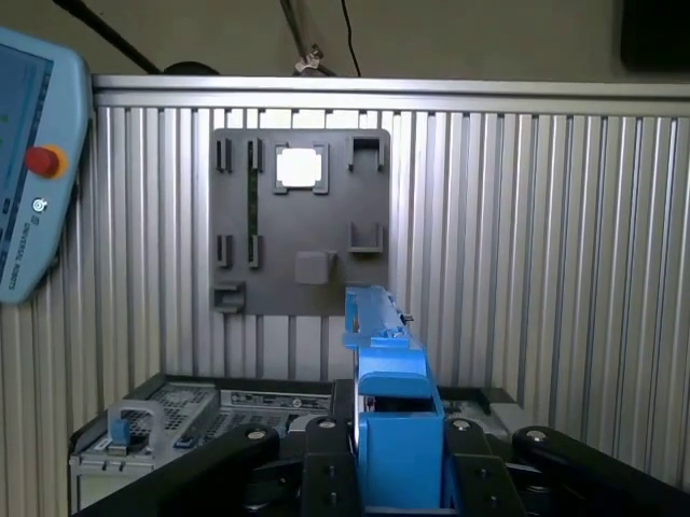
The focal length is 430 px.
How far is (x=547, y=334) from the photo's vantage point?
50.2cm

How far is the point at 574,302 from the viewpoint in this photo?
1.641ft

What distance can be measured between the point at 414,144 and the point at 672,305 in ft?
1.176

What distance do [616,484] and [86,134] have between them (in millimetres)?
585

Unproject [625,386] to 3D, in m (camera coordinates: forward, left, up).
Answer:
(0.504, -0.336, -0.145)

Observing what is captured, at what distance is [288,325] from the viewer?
20.00 inches

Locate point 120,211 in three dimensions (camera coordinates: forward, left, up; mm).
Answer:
(504, 266, 63)

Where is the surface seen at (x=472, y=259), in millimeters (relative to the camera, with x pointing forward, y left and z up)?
(499, -150, 6)

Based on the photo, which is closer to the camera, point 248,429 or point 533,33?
point 248,429

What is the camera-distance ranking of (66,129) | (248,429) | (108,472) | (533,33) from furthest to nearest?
1. (533,33)
2. (66,129)
3. (108,472)
4. (248,429)

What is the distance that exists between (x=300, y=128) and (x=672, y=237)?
453mm

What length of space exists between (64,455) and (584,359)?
651 mm

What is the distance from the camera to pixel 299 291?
0.500m

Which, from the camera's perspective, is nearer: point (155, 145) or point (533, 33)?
point (155, 145)

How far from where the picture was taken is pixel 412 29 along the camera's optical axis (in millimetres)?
1266

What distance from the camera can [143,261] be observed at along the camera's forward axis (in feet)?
1.659

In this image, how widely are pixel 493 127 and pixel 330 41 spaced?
3.112 feet

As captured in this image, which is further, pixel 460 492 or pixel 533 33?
pixel 533 33

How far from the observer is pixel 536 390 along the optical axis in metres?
0.504

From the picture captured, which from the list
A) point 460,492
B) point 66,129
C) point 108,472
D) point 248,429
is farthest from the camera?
point 66,129

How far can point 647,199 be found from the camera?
1.622 feet

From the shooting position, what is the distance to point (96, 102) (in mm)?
499

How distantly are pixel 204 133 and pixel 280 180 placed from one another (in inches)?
4.40
